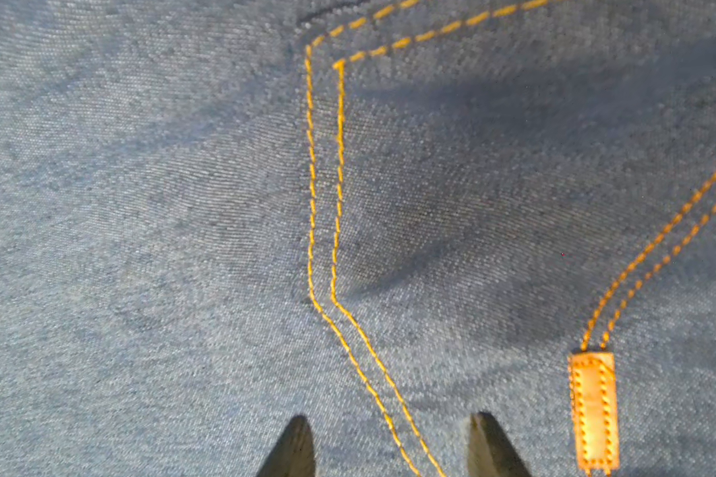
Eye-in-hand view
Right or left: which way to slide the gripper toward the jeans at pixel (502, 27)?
right

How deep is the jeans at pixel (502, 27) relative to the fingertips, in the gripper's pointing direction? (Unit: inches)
roughly 1.0 in

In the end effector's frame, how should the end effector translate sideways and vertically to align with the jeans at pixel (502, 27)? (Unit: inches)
0.9 in right and 3.0 in up

